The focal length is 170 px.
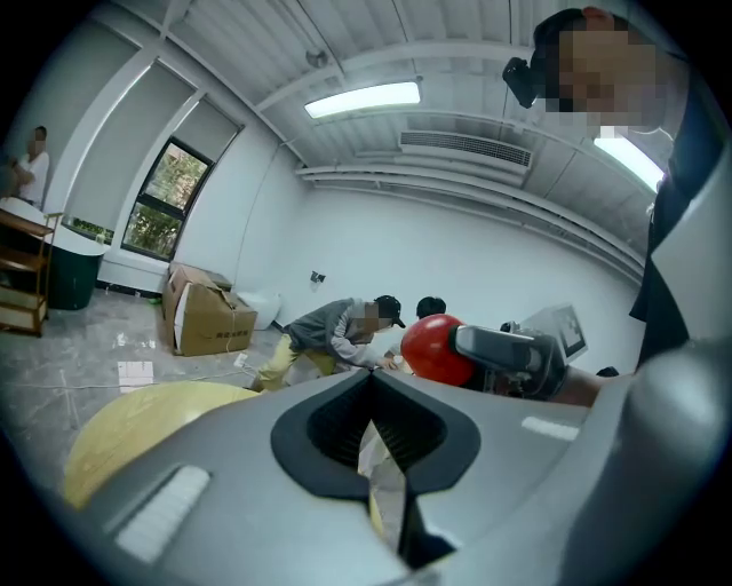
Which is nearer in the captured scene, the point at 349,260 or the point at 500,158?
the point at 500,158

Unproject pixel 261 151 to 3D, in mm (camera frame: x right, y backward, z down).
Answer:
(-1597, -1917, -2046)

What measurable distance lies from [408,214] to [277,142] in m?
2.371

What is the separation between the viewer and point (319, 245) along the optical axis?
8.347 ft

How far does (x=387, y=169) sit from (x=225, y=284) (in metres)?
2.374

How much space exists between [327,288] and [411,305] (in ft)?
3.736

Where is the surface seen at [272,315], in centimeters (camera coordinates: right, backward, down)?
(-138.2, -228.8, 38.3)

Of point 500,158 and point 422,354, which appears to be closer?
point 422,354

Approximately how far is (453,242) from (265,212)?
9.058ft

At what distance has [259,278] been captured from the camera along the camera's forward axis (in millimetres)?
2624

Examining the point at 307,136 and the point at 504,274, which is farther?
the point at 307,136

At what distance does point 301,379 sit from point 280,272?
1923mm

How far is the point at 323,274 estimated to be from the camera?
241.1cm

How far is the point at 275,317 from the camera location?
92.24 inches

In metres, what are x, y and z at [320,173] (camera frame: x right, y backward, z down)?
(-0.777, -2.449, -1.878)

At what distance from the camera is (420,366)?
0.147m

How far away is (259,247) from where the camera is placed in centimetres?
247.7

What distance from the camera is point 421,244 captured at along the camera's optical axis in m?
2.035

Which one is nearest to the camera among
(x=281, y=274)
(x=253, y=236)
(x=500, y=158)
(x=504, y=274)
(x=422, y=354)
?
(x=422, y=354)

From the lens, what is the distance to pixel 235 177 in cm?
179.1

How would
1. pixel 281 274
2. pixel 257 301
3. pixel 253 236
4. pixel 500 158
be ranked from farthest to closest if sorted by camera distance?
pixel 281 274, pixel 253 236, pixel 257 301, pixel 500 158

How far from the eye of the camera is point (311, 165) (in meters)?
2.492

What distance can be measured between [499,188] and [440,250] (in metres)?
0.918
